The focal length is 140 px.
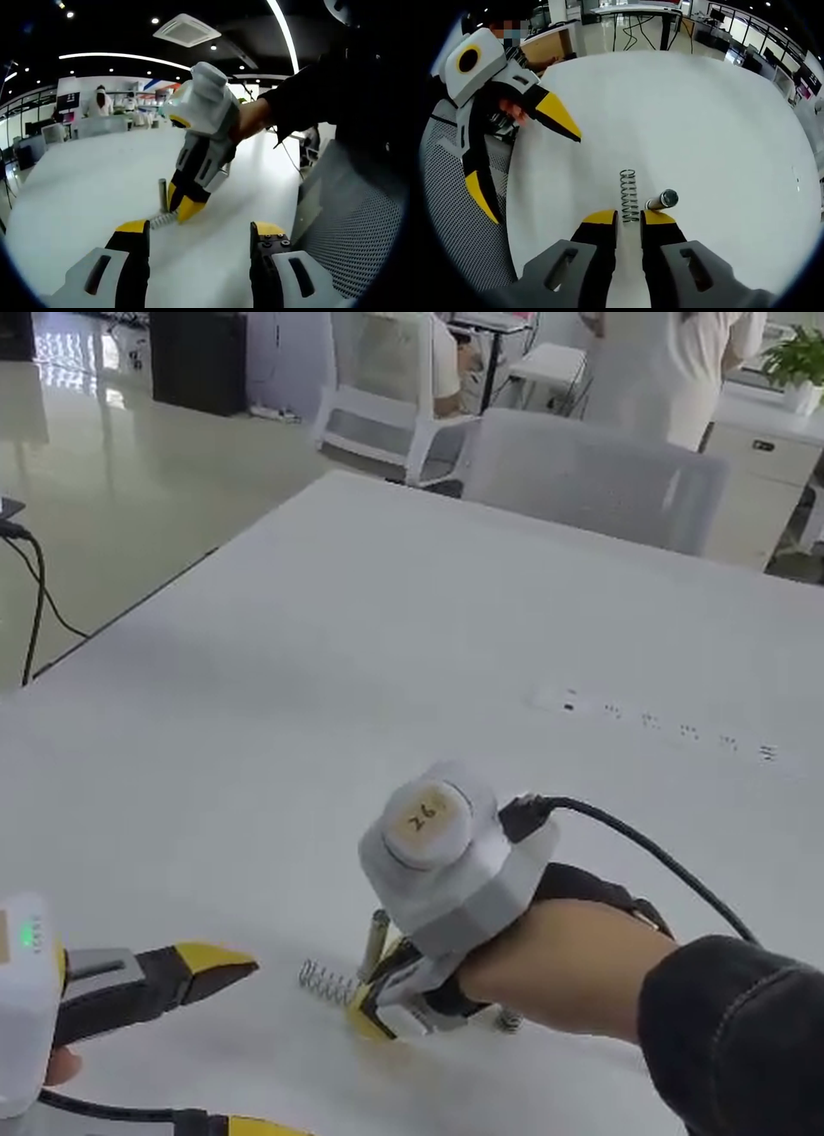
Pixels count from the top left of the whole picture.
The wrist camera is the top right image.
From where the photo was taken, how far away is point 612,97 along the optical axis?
8.03 inches

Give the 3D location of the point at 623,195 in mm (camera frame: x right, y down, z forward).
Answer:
(-1, 44, 131)

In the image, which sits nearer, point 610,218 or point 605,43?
point 610,218

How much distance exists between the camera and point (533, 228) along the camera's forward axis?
0.11m

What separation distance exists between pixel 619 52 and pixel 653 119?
271 millimetres

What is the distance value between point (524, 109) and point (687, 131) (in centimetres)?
19.5

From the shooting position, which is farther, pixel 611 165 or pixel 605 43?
pixel 605 43

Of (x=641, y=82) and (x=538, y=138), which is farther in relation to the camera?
(x=641, y=82)

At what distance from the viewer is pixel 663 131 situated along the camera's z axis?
169 millimetres

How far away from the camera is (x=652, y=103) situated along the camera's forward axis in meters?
0.19

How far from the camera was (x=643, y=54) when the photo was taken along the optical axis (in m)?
0.30

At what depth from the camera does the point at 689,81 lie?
230 mm

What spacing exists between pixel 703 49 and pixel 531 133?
401.6 centimetres

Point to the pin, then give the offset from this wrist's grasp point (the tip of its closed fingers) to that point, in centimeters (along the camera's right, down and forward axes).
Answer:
(662, 200), offset (1.8, -3.3, -5.2)

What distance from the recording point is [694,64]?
279 mm

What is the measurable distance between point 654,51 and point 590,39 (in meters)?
2.26

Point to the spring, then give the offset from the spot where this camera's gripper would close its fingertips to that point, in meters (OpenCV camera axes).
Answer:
(628, 194), offset (0.001, -0.019, 0.005)

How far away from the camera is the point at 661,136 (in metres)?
0.16

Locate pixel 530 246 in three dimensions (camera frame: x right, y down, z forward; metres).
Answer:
(-0.107, 0.109, 0.099)
